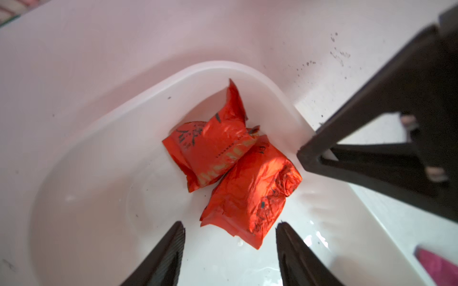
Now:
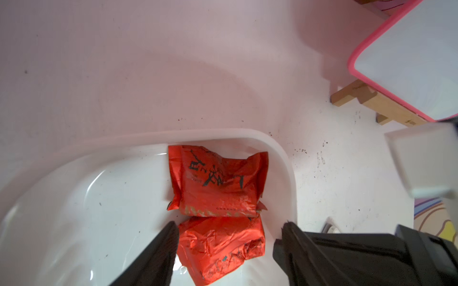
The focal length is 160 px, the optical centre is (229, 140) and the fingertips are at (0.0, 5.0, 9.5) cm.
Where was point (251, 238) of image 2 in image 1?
[276, 170]
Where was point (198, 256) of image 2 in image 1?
[235, 216]
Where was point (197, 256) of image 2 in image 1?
[234, 216]
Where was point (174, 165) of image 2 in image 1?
[174, 152]
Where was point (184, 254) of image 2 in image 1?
[227, 221]
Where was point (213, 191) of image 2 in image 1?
[204, 144]
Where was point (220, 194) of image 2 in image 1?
[209, 141]
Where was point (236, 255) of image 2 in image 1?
[273, 195]
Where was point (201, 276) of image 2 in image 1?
[251, 233]
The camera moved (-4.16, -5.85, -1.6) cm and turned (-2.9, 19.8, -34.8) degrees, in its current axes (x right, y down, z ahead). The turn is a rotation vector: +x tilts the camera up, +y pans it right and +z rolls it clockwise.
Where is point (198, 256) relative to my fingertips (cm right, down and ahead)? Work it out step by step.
Same point in image 1: (235, 216)
Lens distortion: small
With the camera's turn undone = (235, 216) rotated by (2.9, -19.8, 34.8) degrees = (135, 185)
Disparity in y = 185 − 256 = -71 px
Pixels from centre = 185 − 140 = 45 px
Depth = (focal length × move down − pixels from centre × move ahead) / disparity = (160 × (-5.85) − 45 × (-1.6)) / (-71) = (-936 − (-72)) / (-71) = -864 / (-71) = 12.2 cm
Right of the camera ≈ -2.3 cm
Down from the camera ≈ 8.3 cm
From the fingertips = (right, down, depth) − fingertips = (-2.3, 8.3, 12.2) − (0.0, 5.0, 9.5) = (-2.3, 3.3, 2.7) cm
Between the fingers? no
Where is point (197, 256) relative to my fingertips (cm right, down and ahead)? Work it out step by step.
Same point in image 1: (234, 216)
Lens distortion: small
With the camera's turn undone = (234, 216) rotated by (2.9, -19.8, 34.8) degrees = (134, 185)
Disparity in y = 185 − 256 = -71 px
Pixels from centre = 185 − 140 = 45 px
Depth = (focal length × move down − pixels from centre × move ahead) / disparity = (160 × (-5.85) − 45 × (-1.6)) / (-71) = (-936 − (-72)) / (-71) = -864 / (-71) = 12.2 cm
Right of the camera ≈ -2.4 cm
Down from the camera ≈ 8.2 cm
From the fingertips = (right, down, depth) − fingertips = (-2.4, 8.2, 12.2) − (0.0, 5.0, 9.5) = (-2.4, 3.2, 2.7) cm
Between the fingers? no
